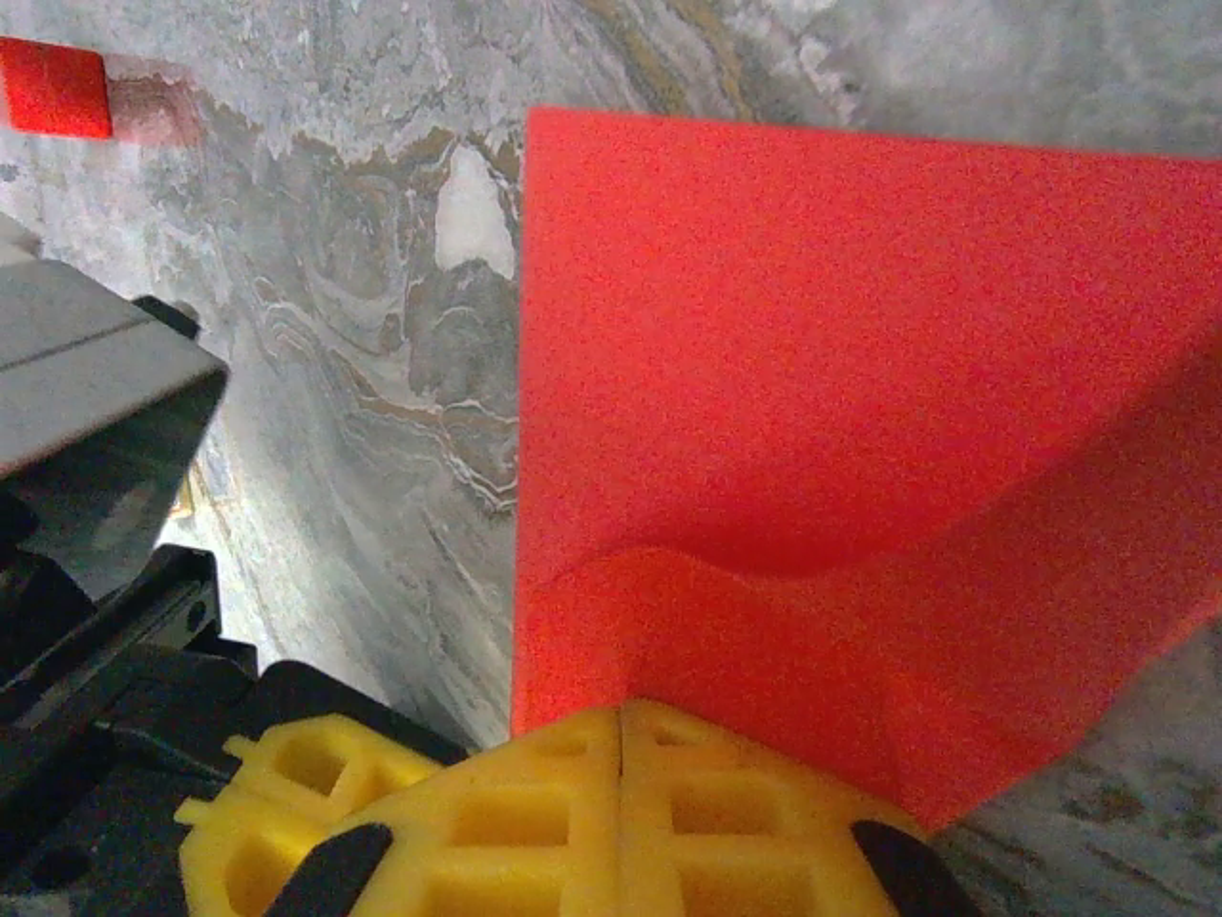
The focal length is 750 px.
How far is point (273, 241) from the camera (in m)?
0.17
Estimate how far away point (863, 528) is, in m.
0.07
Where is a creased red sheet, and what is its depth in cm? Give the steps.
Position in the image: (871, 400)
Opposite edges: (840, 774), (891, 138)
Apparent size = √((891 − 840)² + (774 − 138)²) = 638 px
Real size ≈ 5.7 cm
Depth = focal length × real size ÷ apparent size = 750 × 5.7 ÷ 638 = 6.7 cm
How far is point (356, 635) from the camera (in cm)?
17.1
